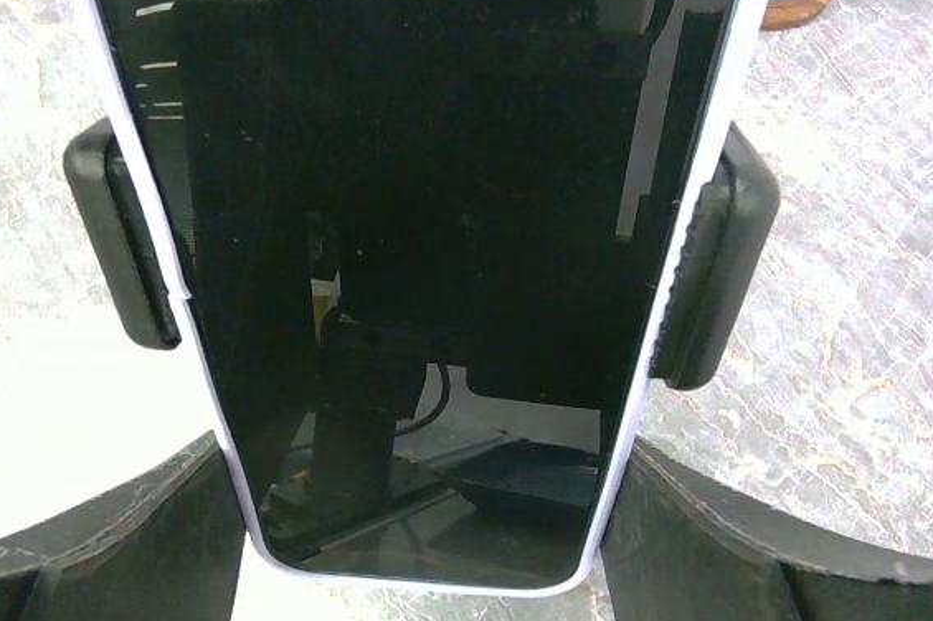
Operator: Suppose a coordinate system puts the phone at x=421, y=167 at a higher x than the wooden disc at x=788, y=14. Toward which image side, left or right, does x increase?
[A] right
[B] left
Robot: [B]
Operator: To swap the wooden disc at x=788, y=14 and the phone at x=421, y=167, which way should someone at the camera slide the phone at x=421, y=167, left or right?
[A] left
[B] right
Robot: [B]
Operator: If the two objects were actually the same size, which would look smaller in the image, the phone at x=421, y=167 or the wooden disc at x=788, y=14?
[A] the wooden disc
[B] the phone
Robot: [A]
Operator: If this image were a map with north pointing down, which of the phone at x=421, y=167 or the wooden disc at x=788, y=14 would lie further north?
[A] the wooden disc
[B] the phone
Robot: [B]
